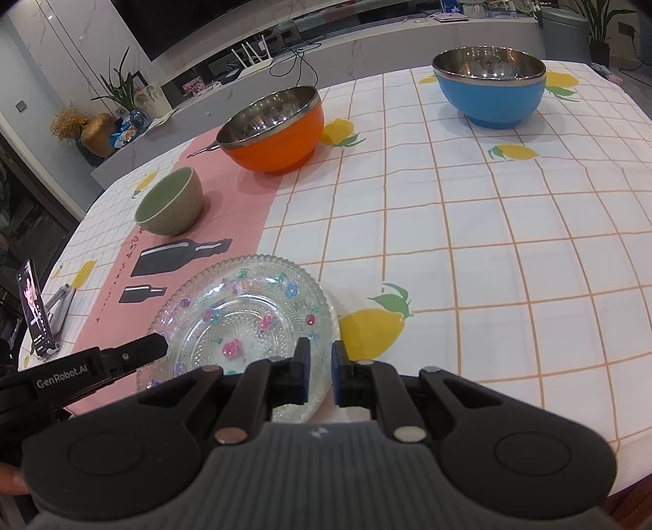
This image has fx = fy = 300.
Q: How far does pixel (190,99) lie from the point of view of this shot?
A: ~1573 millimetres
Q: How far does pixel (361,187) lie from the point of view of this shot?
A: ~278 millimetres
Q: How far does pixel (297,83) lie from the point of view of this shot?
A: ~1310 millimetres
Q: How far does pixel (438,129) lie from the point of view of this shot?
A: ~293 millimetres
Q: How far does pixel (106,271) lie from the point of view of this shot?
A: ~401 millimetres
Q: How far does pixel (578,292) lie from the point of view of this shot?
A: ~147 millimetres
